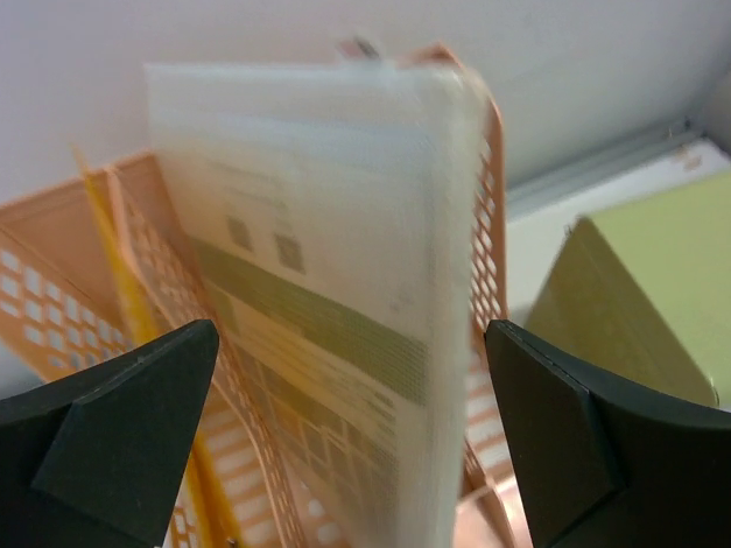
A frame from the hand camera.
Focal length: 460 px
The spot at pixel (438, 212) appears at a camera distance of 15.8 cm.
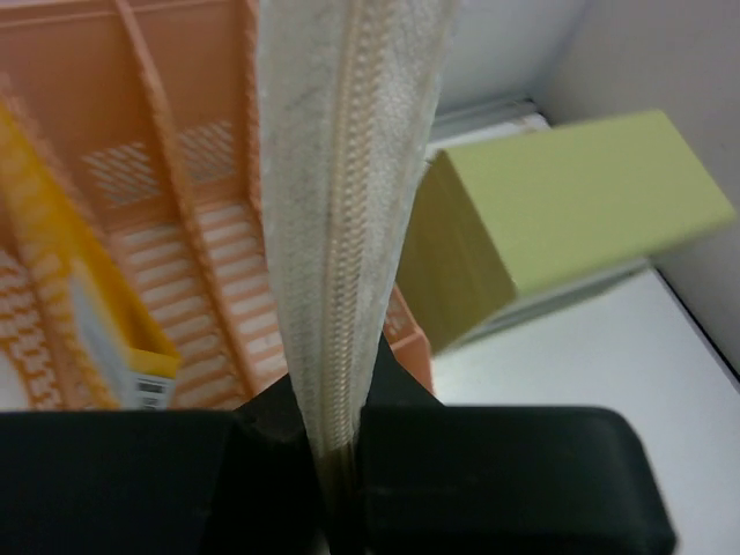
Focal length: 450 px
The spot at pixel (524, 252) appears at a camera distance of 36.2 cm.
